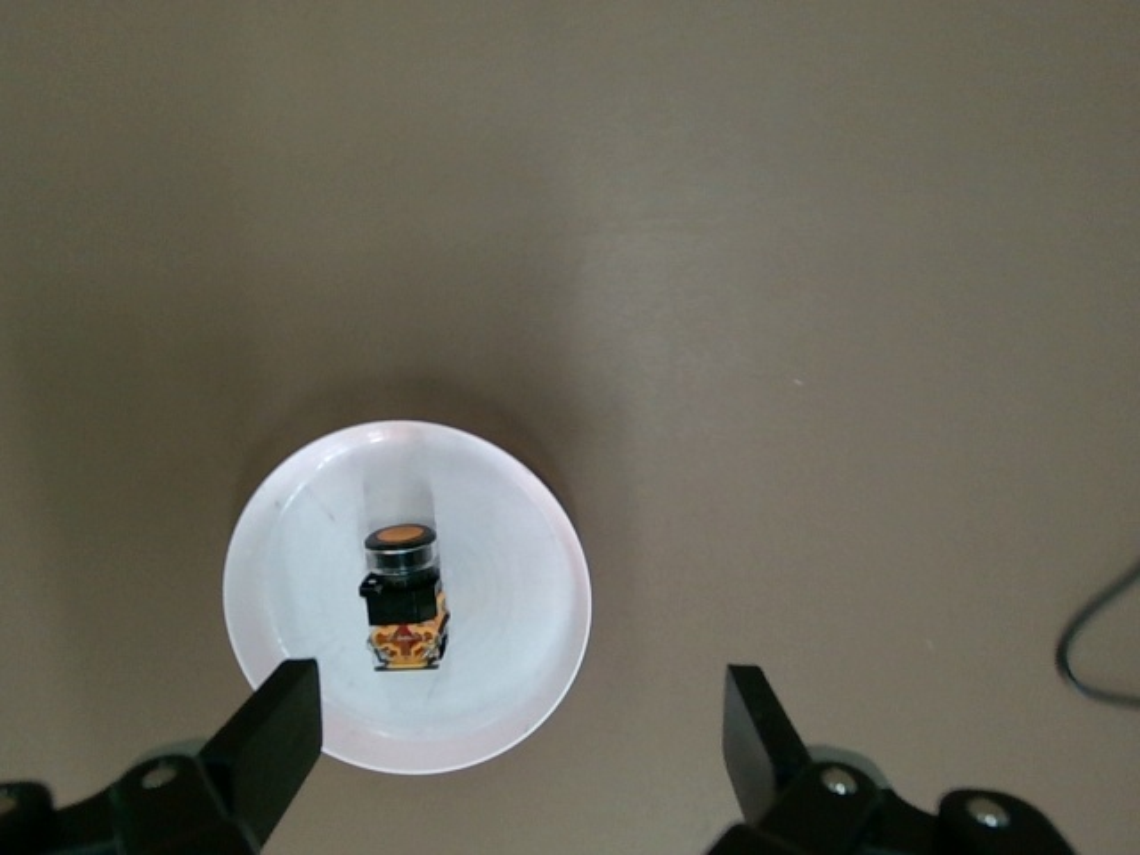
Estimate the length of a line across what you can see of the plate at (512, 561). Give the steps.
Actual size ≈ 18.6 cm
Opposite edges: (274, 472), (546, 718)
Size in the image = √((546 - 274)² + (718 - 472)²) = 367 px
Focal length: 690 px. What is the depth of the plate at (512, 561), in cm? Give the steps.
Depth = focal length · actual size / size in the image = 690 · 18.6 / 367 = 35.0 cm
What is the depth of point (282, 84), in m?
0.329
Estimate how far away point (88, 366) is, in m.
0.346
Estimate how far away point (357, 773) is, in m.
0.376
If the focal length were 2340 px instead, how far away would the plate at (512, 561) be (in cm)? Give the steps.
Depth = focal length · actual size / size in the image = 2340 · 18.6 / 367 = 118.6 cm
